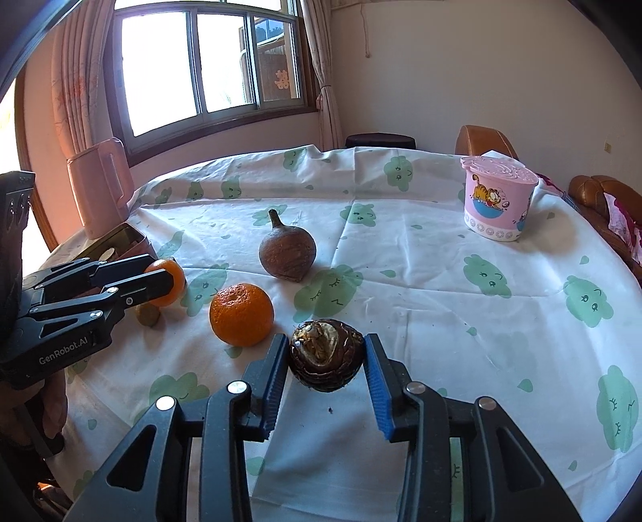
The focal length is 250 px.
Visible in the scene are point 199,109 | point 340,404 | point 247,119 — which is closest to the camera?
point 340,404

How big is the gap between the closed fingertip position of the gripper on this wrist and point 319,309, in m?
0.054

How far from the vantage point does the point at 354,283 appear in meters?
0.202

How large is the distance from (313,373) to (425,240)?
201mm

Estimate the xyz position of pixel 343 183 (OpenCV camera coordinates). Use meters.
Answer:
(0.029, -0.140, 0.350)

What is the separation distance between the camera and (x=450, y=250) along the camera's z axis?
0.765 feet

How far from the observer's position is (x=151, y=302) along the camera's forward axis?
0.516ft

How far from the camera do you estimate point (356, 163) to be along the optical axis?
0.354 metres

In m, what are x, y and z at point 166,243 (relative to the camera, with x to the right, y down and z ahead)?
(-0.226, -0.048, 0.301)

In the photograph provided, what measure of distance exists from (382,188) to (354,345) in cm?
28.8

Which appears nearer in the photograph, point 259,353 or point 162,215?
point 259,353

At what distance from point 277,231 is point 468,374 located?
0.591ft

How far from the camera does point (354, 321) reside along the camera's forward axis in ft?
0.570

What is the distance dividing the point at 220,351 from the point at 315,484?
0.112 m

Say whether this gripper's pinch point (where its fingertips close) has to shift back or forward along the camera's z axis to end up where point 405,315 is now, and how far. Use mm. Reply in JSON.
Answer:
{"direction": "forward", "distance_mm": 45}

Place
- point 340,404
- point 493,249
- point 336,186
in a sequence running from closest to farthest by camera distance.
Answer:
point 340,404 → point 493,249 → point 336,186

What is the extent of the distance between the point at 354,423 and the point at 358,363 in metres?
0.041

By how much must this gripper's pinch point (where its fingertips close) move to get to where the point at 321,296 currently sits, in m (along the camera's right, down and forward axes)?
(-0.003, -0.021, 0.063)

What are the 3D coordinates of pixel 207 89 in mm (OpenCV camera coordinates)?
(-768, -1241, 1143)

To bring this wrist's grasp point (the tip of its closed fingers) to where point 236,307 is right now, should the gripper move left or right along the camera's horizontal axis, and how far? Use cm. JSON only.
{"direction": "left", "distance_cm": 5.7}

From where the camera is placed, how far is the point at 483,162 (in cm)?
23.2

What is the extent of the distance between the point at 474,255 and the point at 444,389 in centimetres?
15.8

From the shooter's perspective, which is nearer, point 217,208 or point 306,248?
point 306,248

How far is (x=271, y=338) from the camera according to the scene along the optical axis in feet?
0.551

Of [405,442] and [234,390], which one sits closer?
[234,390]

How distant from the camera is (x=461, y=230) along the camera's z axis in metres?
0.265

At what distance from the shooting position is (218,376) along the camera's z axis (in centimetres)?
14.5
